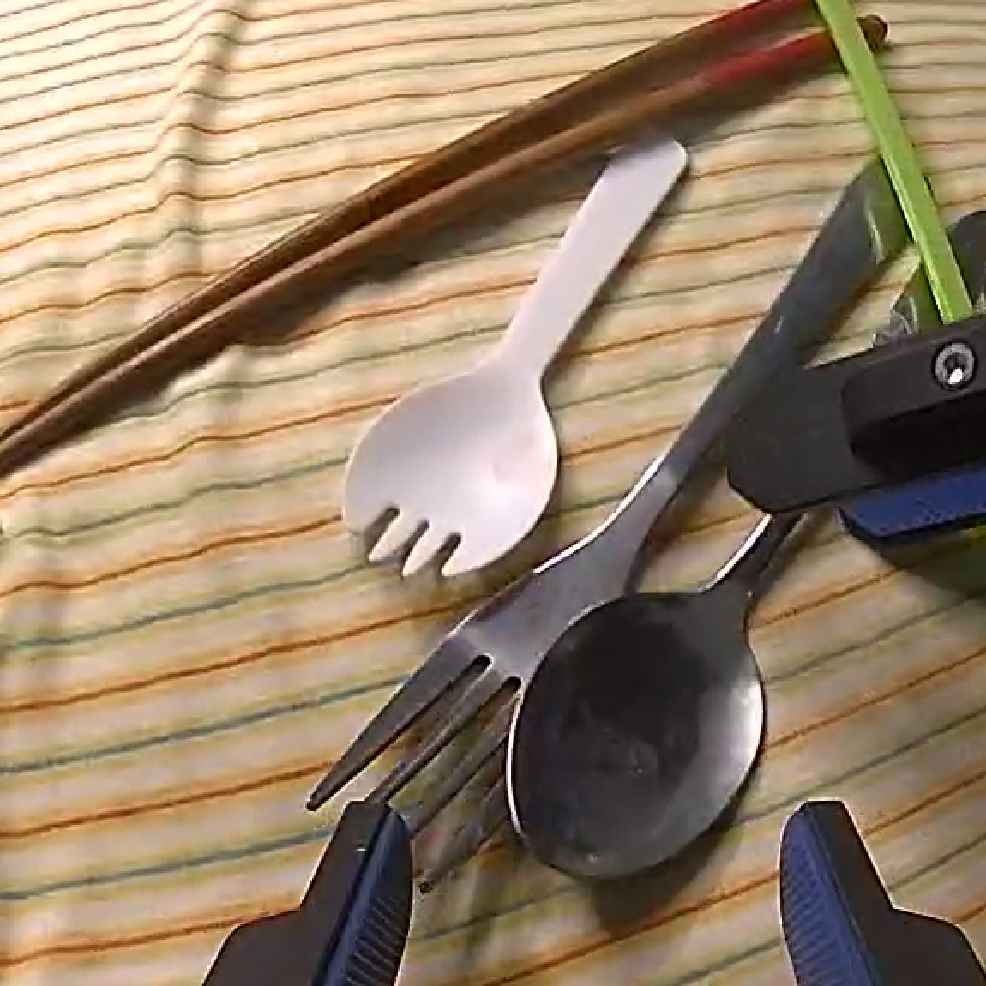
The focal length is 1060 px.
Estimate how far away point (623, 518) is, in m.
0.17
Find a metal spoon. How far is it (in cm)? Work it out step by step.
Pixel: (638, 727)
Edges: (541, 662), (764, 709)
Apparent span = √((764 - 541)² + (709 - 662)²) = 228 px
Real span ≈ 3.4 cm
Depth = focal length × real span / apparent span = 1060 × 3.4 / 228 = 15.8 cm
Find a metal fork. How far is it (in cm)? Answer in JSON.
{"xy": [597, 580], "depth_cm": 16.1}
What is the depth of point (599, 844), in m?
0.14
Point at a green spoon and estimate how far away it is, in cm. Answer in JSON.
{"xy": [887, 153], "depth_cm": 20.4}
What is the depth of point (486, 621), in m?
0.16
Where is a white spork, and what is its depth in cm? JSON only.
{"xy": [503, 426], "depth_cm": 17.0}
